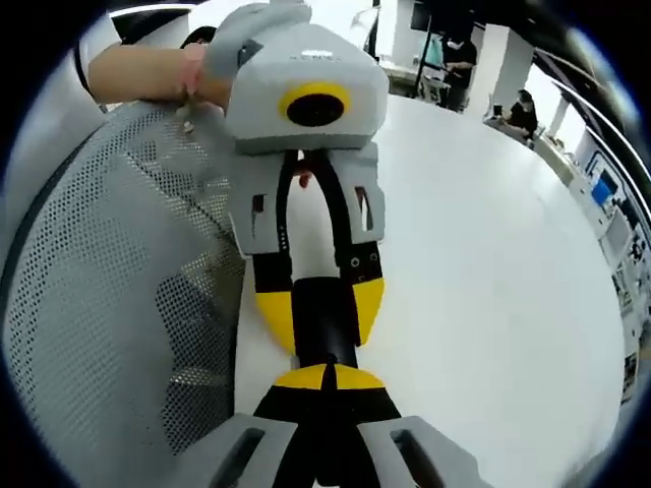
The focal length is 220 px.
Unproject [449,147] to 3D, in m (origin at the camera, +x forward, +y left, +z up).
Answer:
(0.326, -0.238, 0.220)

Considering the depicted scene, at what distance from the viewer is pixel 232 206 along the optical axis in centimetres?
11.0

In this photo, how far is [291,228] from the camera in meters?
0.196

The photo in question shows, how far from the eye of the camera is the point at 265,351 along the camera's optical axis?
0.455 ft

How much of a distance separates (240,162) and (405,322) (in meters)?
0.158

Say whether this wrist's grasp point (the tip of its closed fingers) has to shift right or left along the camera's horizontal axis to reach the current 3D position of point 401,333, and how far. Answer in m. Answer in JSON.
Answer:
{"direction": "right", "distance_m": 0.045}

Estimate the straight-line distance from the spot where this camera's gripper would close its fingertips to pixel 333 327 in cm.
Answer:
1.5

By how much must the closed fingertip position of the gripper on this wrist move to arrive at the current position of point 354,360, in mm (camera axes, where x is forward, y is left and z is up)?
(3, -7, -11)

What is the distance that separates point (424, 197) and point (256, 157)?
0.203 metres

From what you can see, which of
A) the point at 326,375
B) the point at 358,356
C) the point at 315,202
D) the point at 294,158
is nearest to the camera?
the point at 326,375

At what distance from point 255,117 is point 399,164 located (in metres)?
0.250

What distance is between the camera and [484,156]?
342 millimetres

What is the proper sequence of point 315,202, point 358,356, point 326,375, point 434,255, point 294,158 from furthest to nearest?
point 315,202
point 434,255
point 358,356
point 294,158
point 326,375

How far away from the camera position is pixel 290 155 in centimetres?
11.2

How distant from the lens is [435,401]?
0.121 m

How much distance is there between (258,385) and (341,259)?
4.09 inches

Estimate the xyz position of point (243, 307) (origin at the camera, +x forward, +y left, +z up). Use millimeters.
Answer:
(155, 64, -36)

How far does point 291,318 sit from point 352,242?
0.195ft

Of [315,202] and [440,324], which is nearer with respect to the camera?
[440,324]

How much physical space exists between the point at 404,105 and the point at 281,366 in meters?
0.656

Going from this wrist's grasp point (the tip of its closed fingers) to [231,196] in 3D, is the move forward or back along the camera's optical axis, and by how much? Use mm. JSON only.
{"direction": "back", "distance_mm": 19}

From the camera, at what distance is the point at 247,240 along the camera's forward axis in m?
0.115

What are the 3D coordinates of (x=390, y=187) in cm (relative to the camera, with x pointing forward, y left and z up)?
(23.7, -7.5, 8.7)

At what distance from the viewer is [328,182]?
0.410 ft

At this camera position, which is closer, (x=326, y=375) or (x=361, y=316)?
(x=326, y=375)

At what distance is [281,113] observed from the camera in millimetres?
69

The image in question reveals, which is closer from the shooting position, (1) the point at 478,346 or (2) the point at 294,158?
(2) the point at 294,158
